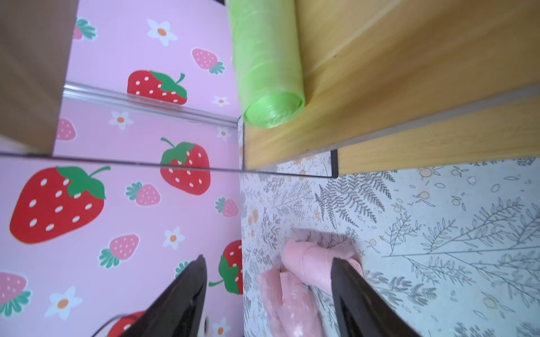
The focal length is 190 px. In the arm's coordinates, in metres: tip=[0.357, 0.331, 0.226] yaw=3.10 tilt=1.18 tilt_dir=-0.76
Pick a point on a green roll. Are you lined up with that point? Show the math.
Green roll: at (263, 20)
Going straight down, the gripper lands at: (449, 239)
Error right in the image ~ -0.005 m
Error up in the image ~ 0.144 m
Image right, in the arm's axes = (cos(yaw), sin(yaw)) = (cos(3.10), sin(3.10)) = (-0.999, 0.042)
Image up, in the arm's axes = (-sin(yaw), cos(yaw)) = (-0.042, -0.999)
Move = error right * image right + error up * image up = -0.005 * (-0.999, 0.042) + 0.144 * (-0.042, -0.999) = (-0.001, -0.144) m
Target = tip + move = (0.357, 0.331) + (-0.001, -0.144) = (0.356, 0.187) m
Distance to move = sqrt((-0.001)**2 + (-0.144)**2) = 0.144 m
Lined up (within 0.02 m)? 0.144 >= 0.02, so no
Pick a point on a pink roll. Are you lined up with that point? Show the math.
Pink roll: at (306, 259)
Going straight down, the gripper lands at: (449, 239)
Error right in the image ~ -0.163 m
Error up in the image ~ -0.049 m
Image right, in the arm's axes = (cos(yaw), sin(yaw)) = (cos(3.10), sin(3.10)) = (-0.999, 0.042)
Image up, in the arm's axes = (-sin(yaw), cos(yaw)) = (-0.042, -0.999)
Move = error right * image right + error up * image up = -0.163 * (-0.999, 0.042) + (-0.049) * (-0.042, -0.999) = (0.165, 0.042) m
Target = tip + move = (0.357, 0.331) + (0.165, 0.042) = (0.522, 0.373) m
Distance to move = sqrt(0.165**2 + 0.042**2) = 0.170 m
Lined up (within 0.02 m)? 0.170 >= 0.02, so no
